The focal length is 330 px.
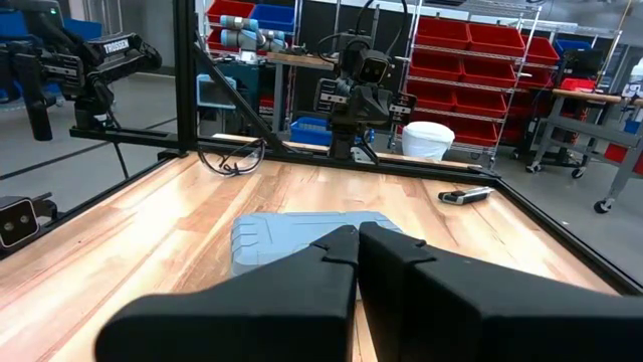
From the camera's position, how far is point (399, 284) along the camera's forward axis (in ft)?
0.219

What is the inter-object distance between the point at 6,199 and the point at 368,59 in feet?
1.695

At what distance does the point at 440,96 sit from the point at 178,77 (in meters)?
3.361

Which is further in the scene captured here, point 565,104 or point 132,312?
point 565,104

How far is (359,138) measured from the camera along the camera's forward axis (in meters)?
0.783

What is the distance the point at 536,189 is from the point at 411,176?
9.929ft

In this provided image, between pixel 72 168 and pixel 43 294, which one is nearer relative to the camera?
pixel 43 294

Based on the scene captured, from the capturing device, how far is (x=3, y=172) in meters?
2.242

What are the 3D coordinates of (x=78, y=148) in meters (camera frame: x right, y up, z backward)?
(-2.181, 0.305, -2.871)

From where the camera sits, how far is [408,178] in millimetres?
742

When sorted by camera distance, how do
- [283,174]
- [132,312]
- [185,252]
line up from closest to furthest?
[132,312], [185,252], [283,174]

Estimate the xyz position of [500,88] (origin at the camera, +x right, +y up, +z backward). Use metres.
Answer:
(1.873, 0.986, -3.401)

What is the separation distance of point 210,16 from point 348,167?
330.8cm

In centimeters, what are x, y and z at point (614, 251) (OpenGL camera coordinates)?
(197.3, -46.9, -217.8)

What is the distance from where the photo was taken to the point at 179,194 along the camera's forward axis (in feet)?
1.728

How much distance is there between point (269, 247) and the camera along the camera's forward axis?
0.318 metres

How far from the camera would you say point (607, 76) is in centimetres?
350.9

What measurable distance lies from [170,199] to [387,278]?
50.4cm

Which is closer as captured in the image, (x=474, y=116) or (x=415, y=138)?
(x=415, y=138)

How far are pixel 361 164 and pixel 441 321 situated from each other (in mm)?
712

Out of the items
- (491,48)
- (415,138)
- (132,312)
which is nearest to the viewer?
(132,312)

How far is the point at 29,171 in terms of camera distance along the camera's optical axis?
2.334 metres

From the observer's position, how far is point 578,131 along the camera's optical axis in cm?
325.4
